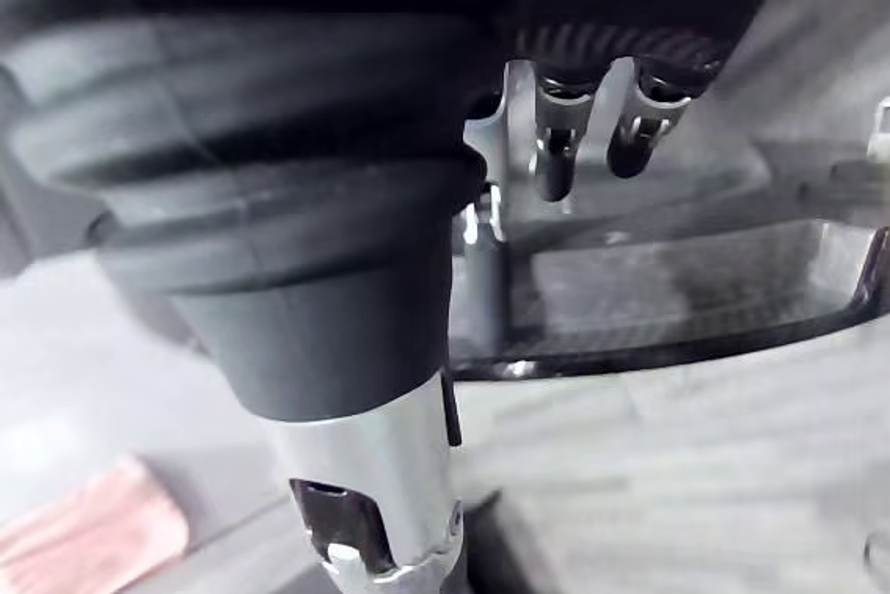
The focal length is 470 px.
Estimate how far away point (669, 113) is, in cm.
14.1
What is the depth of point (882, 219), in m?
0.157
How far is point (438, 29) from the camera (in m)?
0.050
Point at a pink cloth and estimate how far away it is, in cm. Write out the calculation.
Position in the image: (91, 541)
Edges: (61, 501), (112, 593)
Apparent size = √((112 − 61)² + (593 − 501)²) = 105 px
Real size ≈ 22.7 cm
Distance from the camera = focal length × real size / apparent size = 470 × 22.7 / 105 = 101.6 cm
